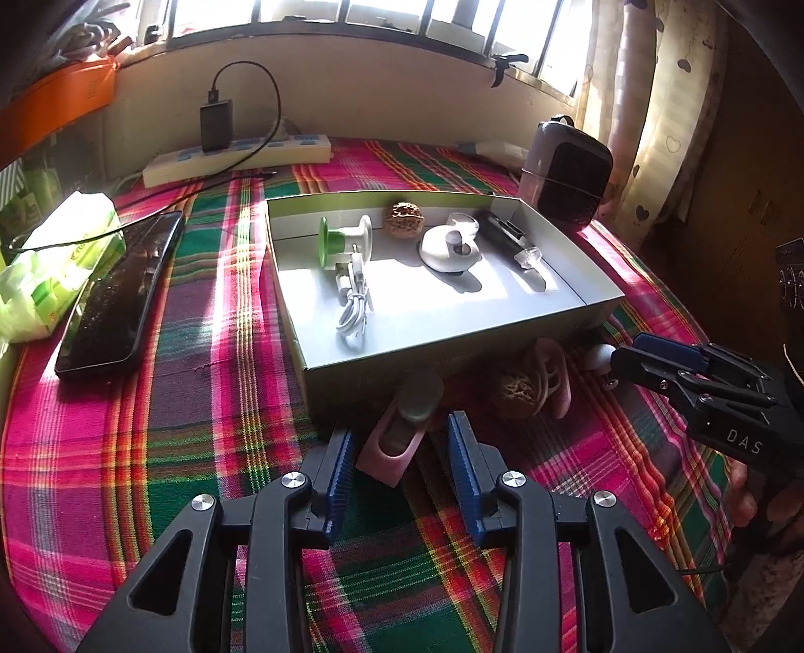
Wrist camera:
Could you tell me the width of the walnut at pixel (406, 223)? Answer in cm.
Close to 2.7 cm.
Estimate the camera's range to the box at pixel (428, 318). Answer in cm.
Estimated at 18.4 cm.
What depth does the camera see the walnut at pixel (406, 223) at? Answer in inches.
Its depth is about 8.5 in.
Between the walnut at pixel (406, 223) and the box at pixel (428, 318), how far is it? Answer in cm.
I'd say 8.1 cm.
